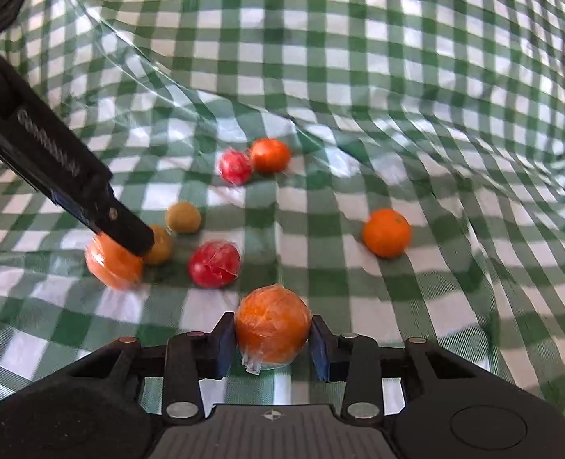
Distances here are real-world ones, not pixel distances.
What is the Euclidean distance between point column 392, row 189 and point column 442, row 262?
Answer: 3.7 in
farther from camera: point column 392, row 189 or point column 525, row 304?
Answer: point column 392, row 189
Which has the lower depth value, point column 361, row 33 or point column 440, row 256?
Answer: point column 440, row 256
